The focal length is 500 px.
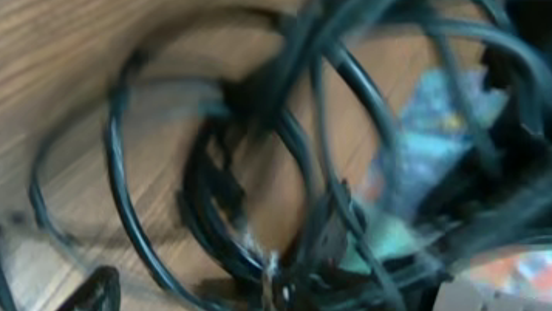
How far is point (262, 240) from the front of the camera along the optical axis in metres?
0.534

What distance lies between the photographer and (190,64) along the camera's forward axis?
41.3 cm

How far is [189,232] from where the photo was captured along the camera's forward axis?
43.3cm

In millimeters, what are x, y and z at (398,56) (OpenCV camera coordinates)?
(188, -157, 817)

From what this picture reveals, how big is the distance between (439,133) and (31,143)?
2.957 feet

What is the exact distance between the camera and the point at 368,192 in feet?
2.506

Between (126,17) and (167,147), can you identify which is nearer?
(126,17)

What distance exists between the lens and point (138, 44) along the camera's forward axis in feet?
1.180

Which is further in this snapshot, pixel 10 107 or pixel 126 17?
pixel 126 17

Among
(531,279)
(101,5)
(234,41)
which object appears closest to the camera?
(101,5)

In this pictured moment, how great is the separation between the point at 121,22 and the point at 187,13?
7.3 cm

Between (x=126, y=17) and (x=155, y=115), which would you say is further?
(x=155, y=115)

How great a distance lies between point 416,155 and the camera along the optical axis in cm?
112.0

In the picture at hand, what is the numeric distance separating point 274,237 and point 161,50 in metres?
0.257

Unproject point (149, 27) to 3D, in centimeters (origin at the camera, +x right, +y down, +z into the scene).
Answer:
(-9.7, -9.8, 36.8)

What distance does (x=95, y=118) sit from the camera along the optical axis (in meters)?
0.334

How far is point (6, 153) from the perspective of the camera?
28.2cm

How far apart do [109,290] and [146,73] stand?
310mm

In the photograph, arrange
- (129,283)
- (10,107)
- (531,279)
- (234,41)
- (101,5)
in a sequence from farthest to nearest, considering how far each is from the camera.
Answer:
(531,279)
(234,41)
(129,283)
(101,5)
(10,107)

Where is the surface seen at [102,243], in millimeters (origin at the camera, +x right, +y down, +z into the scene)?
(-126, 64, 354)

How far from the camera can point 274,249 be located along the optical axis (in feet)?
1.827

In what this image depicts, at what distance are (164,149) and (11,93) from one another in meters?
0.139

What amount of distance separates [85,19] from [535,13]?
0.847ft
